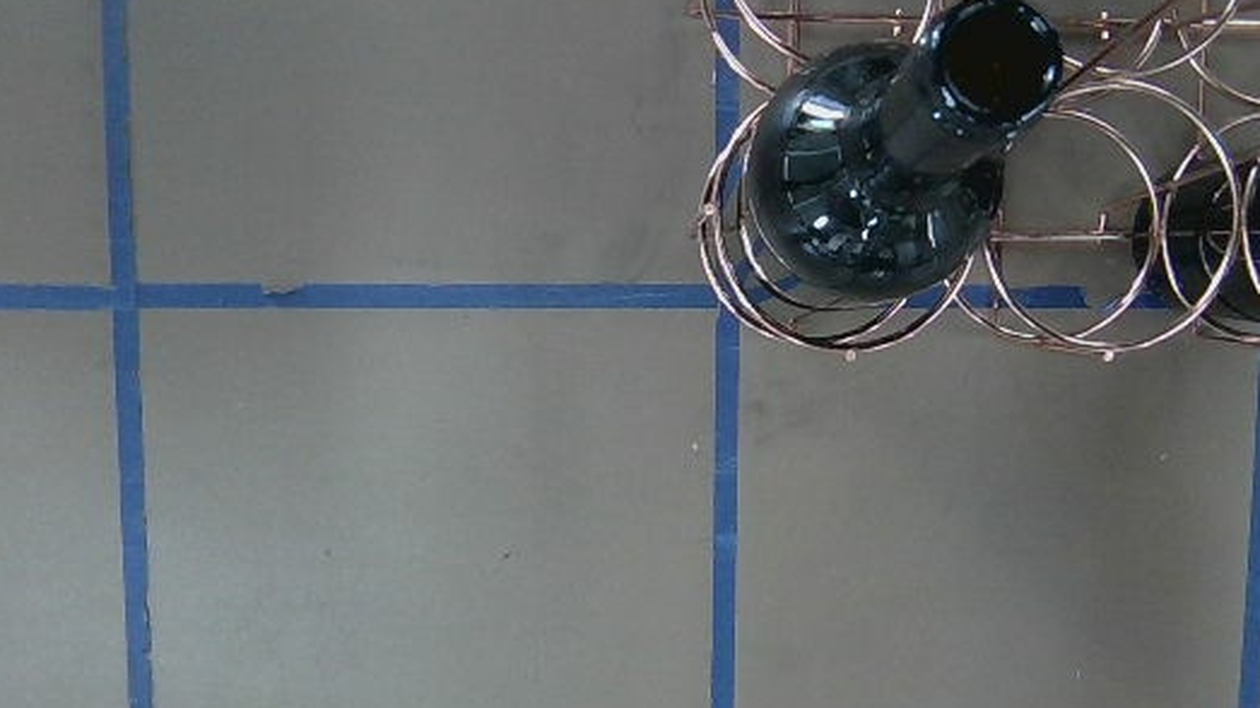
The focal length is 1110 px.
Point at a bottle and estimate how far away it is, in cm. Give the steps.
Pixel: (875, 150)
Endpoints: (790, 79), (1002, 184)
Apparent size = √((1002 − 790)² + (184 − 79)²) = 237 px
Physical size ≈ 6.3 cm
Distance from the camera = focal length × physical size / apparent size = 1110 × 6.3 / 237 = 29.5 cm
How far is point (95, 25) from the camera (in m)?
0.434
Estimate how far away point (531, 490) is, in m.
0.466
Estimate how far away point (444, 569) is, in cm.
46.7
